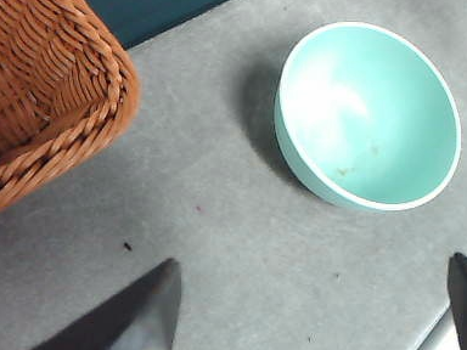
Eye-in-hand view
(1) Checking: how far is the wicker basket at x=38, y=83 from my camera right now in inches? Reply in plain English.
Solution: The wicker basket at x=38, y=83 sits about 11.4 inches away.
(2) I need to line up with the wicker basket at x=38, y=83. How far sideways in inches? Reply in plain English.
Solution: Estimate: 5.7 inches to the left.
